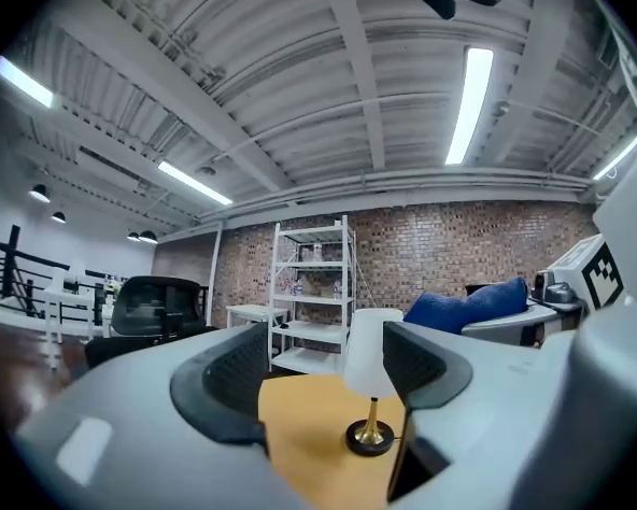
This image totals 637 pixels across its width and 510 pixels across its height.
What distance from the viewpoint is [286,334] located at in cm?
180.3

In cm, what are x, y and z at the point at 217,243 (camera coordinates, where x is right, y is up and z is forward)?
(-223.2, 23.4, 328.5)

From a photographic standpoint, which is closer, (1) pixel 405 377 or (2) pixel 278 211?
(1) pixel 405 377

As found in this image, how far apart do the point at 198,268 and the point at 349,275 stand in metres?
3.53

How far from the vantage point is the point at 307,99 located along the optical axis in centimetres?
122.3

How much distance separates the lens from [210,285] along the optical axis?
3110mm

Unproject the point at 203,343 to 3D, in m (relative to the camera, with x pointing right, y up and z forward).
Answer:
(-0.063, -0.049, 0.074)

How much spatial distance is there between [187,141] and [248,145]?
3.086 feet

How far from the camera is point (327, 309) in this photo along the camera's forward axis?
227.3cm

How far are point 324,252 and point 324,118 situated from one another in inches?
69.83

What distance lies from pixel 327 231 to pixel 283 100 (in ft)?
5.01

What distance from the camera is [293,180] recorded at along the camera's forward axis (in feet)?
8.56

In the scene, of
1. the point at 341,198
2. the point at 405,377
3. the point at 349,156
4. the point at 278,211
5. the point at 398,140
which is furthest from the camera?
the point at 278,211

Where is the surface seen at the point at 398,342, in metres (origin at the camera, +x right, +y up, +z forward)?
(0.052, -0.058, 0.092)

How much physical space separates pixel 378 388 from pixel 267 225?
3064 mm

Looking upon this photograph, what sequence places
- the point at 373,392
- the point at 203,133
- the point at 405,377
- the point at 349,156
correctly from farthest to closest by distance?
the point at 349,156
the point at 203,133
the point at 373,392
the point at 405,377

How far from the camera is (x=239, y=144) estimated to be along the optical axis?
4.616 ft

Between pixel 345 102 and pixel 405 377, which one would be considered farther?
pixel 345 102

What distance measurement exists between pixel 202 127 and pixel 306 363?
2.81 m

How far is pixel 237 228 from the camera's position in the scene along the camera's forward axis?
326.9cm

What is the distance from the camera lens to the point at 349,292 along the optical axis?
214.4cm

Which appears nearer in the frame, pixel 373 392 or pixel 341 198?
pixel 373 392

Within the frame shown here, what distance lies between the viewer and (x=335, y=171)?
2349 mm
